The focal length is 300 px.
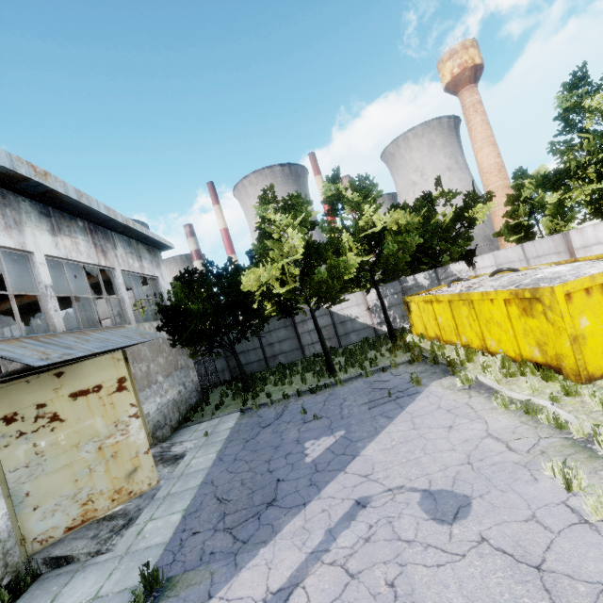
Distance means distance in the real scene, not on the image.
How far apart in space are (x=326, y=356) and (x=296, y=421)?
5513 millimetres

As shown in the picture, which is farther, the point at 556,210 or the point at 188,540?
the point at 556,210

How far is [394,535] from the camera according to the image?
4.93m

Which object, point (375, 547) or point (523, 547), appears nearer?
point (523, 547)

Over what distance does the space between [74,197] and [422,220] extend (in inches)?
831

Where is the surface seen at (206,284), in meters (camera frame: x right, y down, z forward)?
(-4.83, -0.89, 15.38)

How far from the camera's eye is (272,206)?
1603 cm

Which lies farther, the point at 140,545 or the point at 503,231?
the point at 503,231

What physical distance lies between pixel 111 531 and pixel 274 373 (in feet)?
39.6

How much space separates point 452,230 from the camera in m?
22.1

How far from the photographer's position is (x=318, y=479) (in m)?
7.11

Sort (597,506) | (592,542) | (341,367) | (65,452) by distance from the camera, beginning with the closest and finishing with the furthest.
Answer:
(592,542) → (597,506) → (65,452) → (341,367)

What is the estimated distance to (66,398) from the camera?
7570 millimetres

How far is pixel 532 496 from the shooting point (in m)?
4.89

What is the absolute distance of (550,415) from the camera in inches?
259

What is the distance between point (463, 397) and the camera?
9.05 meters

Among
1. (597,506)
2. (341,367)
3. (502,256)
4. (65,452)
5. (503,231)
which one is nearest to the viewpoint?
(597,506)

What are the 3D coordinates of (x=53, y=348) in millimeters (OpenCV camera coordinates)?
(-6465, 1215, 7852)

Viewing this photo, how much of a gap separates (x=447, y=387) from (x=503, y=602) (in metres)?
6.98

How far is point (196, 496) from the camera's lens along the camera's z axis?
7.99 m

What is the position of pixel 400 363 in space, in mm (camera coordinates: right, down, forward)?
(4747, 2947, 14398)

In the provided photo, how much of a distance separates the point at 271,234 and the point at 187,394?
10.0 m

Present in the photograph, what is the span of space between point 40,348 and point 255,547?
6.97 meters
